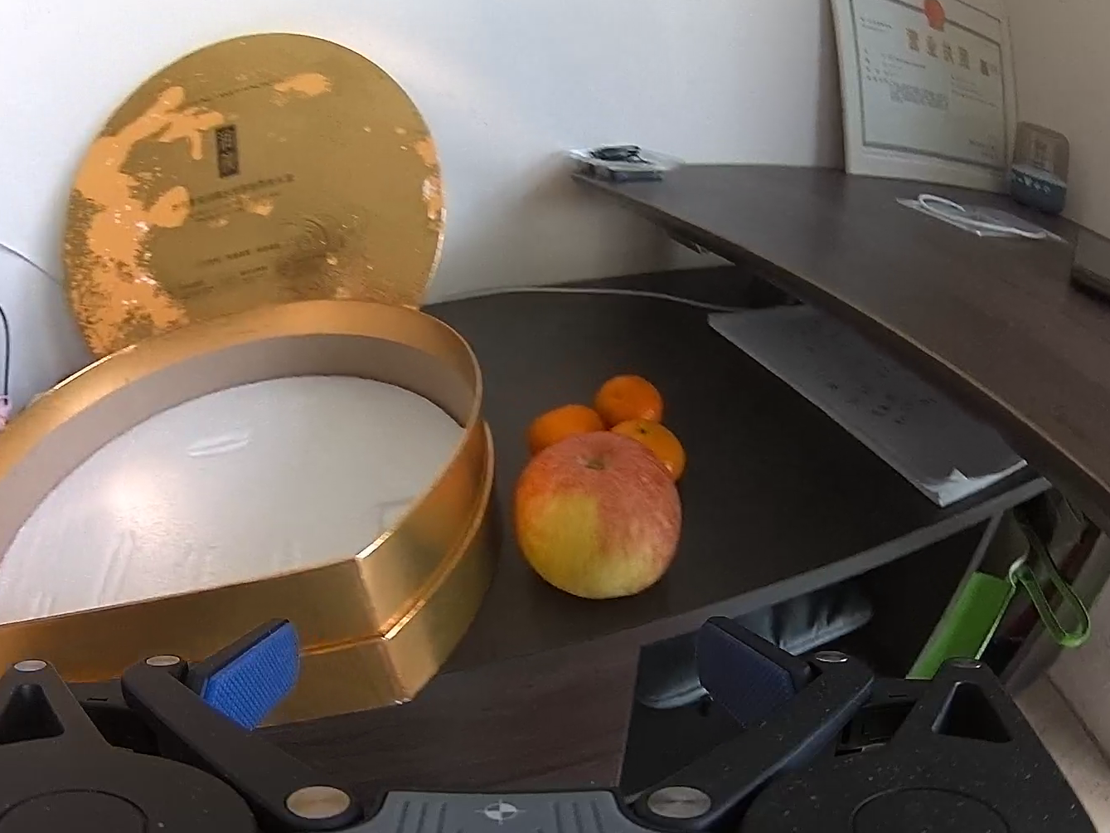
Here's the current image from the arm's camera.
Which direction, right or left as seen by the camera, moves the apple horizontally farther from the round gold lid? Right.
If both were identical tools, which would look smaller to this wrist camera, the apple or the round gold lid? The round gold lid.
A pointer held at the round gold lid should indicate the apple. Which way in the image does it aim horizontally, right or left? Right.
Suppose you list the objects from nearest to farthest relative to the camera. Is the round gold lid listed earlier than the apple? No.
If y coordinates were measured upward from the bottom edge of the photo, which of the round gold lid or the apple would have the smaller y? The apple.
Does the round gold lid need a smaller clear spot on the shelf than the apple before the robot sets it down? No.
